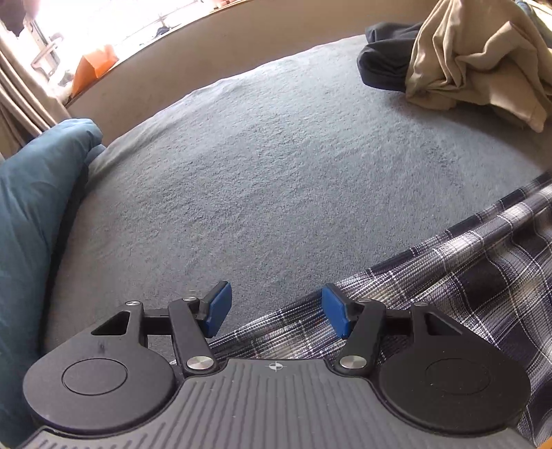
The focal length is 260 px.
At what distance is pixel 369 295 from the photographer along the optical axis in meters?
0.143

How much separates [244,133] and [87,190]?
317mm

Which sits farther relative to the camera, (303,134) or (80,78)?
(80,78)

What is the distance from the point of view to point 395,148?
208mm

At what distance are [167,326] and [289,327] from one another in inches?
3.33

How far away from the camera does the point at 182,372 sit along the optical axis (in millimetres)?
61

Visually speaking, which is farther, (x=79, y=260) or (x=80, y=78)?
(x=80, y=78)

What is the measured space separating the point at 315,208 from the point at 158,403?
0.568 ft

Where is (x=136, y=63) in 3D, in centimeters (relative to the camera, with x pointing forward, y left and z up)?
(77.8, 57.8, 68.8)

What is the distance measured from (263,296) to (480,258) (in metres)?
0.149

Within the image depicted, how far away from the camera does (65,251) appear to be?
0.292m

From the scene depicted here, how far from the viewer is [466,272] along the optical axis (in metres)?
0.127

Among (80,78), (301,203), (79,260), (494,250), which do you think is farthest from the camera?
(80,78)

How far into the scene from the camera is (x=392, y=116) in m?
0.236

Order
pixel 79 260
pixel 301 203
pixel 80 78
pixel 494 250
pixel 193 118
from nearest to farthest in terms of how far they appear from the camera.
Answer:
1. pixel 494 250
2. pixel 301 203
3. pixel 79 260
4. pixel 193 118
5. pixel 80 78

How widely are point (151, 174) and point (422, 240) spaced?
1.038ft

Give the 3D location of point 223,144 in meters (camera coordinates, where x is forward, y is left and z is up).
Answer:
(0.289, 0.063, 0.101)

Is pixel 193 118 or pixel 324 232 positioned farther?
pixel 193 118

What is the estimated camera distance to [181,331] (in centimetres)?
7.8

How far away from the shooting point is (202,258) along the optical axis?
0.204m

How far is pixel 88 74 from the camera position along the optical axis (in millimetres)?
723

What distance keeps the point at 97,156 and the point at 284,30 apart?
34.51 inches

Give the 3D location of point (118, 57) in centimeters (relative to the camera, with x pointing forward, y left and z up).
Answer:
(81.5, 72.9, 79.2)
